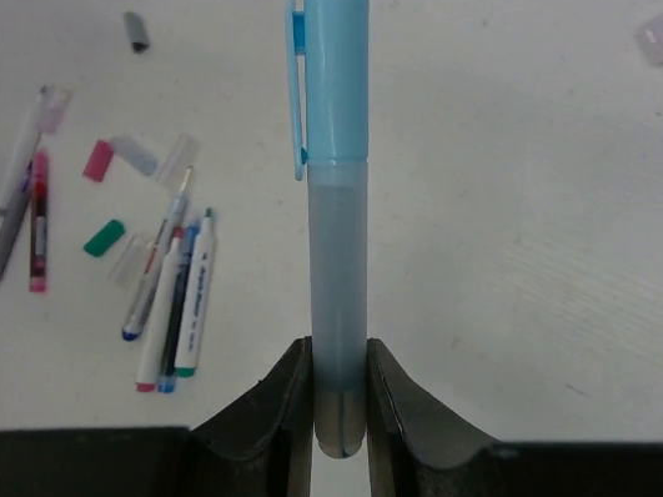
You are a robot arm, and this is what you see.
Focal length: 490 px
Prompt: Given pixel [598, 359] and pixel [73, 121], return the one closer to the camera.
Response: pixel [598, 359]

Prompt: How far does the camera sit from pixel [142, 360], in inches?
Response: 12.6

Prompt: What distance is pixel [407, 160] from the camera at, in inches?
Response: 11.4

